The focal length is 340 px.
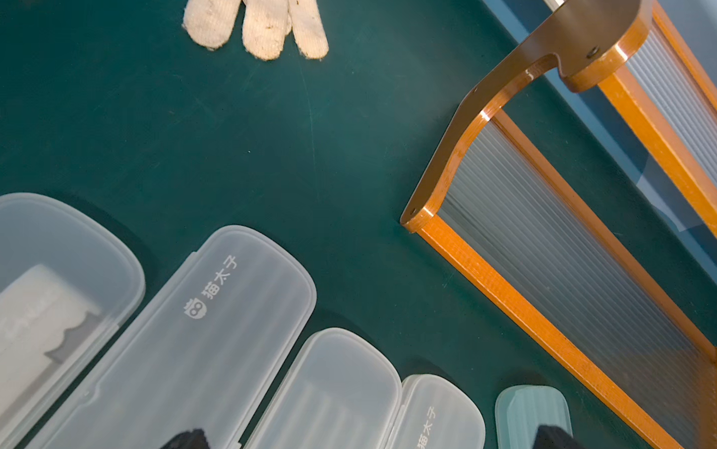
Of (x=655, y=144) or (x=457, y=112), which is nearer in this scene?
(x=655, y=144)

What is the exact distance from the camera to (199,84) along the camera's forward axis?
9.26 inches

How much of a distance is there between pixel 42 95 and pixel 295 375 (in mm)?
200

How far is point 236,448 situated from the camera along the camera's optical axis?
0.175 m

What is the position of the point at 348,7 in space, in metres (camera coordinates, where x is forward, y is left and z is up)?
(0.321, 0.009, 0.185)

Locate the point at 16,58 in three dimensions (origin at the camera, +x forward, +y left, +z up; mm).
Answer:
(194, 183, 83)

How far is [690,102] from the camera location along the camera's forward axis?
0.762ft

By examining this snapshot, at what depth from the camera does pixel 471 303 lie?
11.28 inches

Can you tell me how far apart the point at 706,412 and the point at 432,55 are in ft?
1.716

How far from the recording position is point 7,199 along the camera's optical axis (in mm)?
167

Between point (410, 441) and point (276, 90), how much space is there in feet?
0.810

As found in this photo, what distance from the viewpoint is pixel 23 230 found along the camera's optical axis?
0.547 ft

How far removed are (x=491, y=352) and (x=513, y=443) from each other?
0.210 feet

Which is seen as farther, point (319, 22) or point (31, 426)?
point (319, 22)

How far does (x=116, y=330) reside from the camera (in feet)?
0.559

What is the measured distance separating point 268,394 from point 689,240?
26.81 inches

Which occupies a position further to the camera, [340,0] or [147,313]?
[340,0]

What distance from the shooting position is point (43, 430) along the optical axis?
0.148 metres

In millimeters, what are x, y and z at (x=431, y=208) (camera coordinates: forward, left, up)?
(248, -54, 10)

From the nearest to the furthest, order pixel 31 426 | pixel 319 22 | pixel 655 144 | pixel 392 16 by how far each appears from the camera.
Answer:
pixel 31 426
pixel 655 144
pixel 319 22
pixel 392 16

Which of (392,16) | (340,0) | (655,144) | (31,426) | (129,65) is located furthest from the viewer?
(392,16)

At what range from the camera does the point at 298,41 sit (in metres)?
0.280

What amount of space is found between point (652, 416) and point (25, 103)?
577mm
